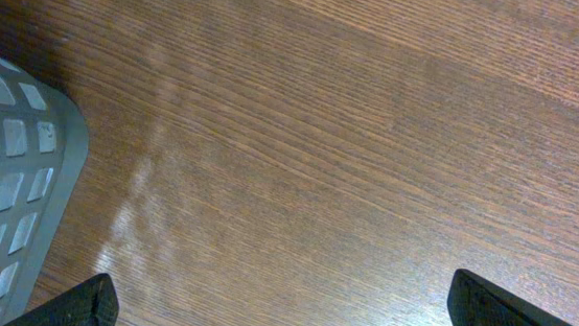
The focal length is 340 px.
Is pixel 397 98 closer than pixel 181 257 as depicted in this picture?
Yes

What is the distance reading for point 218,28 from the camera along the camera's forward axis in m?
0.232

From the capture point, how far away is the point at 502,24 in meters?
0.212

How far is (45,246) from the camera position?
0.250 metres

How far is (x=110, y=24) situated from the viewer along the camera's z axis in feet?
0.787

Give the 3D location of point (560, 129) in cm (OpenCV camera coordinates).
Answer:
(17.0, -2.1, 21.3)

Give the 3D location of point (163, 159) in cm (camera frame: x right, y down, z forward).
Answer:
(-9.1, -0.3, 24.4)

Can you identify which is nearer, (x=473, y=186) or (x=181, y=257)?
(x=473, y=186)

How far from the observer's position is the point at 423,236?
22.8cm

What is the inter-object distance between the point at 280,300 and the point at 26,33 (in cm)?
27.1

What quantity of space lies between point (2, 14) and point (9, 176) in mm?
154

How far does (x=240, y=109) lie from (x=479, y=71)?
0.512ft

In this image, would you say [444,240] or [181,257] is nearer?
[444,240]

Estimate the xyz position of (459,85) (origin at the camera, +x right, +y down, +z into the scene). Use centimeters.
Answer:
(10.8, -5.0, 21.8)

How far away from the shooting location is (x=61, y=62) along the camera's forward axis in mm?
247

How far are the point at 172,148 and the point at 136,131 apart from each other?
0.100 feet

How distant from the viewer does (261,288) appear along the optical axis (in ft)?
0.802

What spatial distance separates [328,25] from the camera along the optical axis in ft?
0.734

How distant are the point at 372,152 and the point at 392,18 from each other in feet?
0.283

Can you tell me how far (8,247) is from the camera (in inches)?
7.80

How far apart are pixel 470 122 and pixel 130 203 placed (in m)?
0.244
